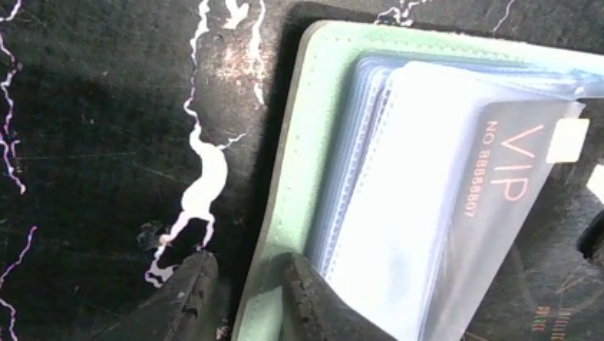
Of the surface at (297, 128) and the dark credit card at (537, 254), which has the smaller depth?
the surface at (297, 128)
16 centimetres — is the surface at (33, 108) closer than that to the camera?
yes
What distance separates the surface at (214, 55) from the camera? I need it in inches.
4.9 inches
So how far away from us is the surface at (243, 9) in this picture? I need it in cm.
12.4 centimetres
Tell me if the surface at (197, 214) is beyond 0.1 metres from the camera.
yes
